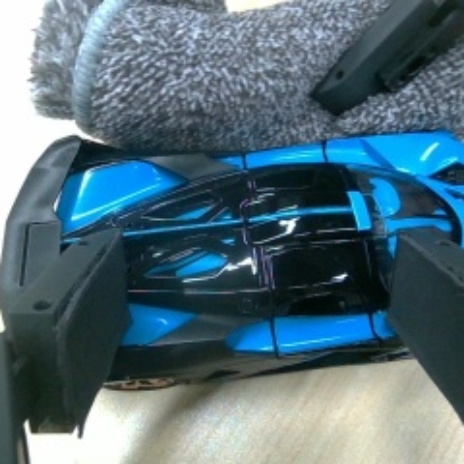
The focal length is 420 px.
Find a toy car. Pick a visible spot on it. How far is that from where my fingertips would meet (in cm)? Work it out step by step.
Where the fingertips would meet: pixel (254, 260), depth ≈ 11.4 cm
Toy car: pixel (261, 229), depth ≈ 11.3 cm
Forward = object depth - fingertip depth = 11.3 - 11.4 = -0.1 cm
Right of the fingertips ≈ 0.2 cm
Down from the fingertips ≈ -0.8 cm
Distance = √(forward² + right² + down²) = √((-0.1)² + 0.2² + (-0.8)²) = 0.8 cm
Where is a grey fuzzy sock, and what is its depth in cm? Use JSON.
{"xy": [171, 74], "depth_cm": 11.5}
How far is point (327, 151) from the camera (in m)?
0.127
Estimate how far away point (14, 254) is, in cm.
9.5
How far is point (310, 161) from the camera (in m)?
0.125
